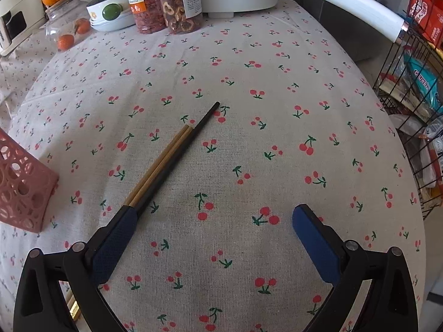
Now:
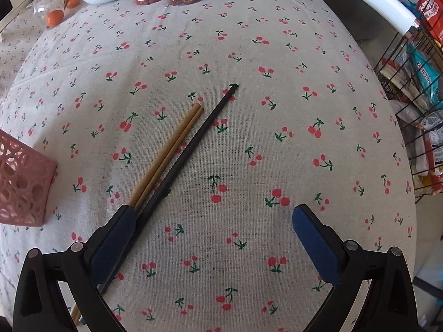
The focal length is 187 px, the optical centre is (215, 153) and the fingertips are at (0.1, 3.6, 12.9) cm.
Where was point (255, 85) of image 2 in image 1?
[246, 107]
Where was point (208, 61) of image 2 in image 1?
[201, 86]
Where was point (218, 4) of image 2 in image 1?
[215, 32]
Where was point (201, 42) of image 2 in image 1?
[196, 69]
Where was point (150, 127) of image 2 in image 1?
[144, 147]
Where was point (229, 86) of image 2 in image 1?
[220, 109]
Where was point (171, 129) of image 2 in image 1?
[162, 148]
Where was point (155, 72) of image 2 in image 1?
[152, 97]
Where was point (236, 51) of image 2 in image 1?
[229, 76]
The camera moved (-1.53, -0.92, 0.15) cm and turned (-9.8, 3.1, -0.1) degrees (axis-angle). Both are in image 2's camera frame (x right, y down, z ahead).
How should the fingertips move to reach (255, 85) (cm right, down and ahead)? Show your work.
In image 1: (246, 107)
Lens distortion: too large to triangulate
Depth ≈ 14.6 cm
Right of the camera ≈ 3.3 cm
Down from the camera ≈ -5.7 cm
Offset = (right, down, depth) − fingertips = (3.3, -5.7, 14.6) − (0.1, 3.6, 12.9) = (3.2, -9.3, 1.7) cm
Between the fingers? no
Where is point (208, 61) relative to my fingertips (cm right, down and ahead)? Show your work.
In image 1: (201, 86)
Lens distortion: small
Without the rotation = (201, 86) rotated by (9.8, -3.1, 0.1) degrees = (189, 47)
Disparity in x = 189 − 208 = -19 px
Pixels from centre = 189 − 215 = -26 px
Depth = (focal length × move right − pixels from centre × move ahead) ÷ disparity = (187 × (-1.53) − (-26) × 0.15) ÷ (-19) = (-286.11 − (-3.9)) ÷ (-19) = -282.21 ÷ (-19) = 14.9 cm
Right of the camera ≈ -0.7 cm
Down from the camera ≈ -8.0 cm
Offset = (right, down, depth) − fingertips = (-0.7, -8.0, 14.9) − (0.1, 3.6, 12.9) = (-0.8, -11.6, 2.0) cm
Between the fingers? no
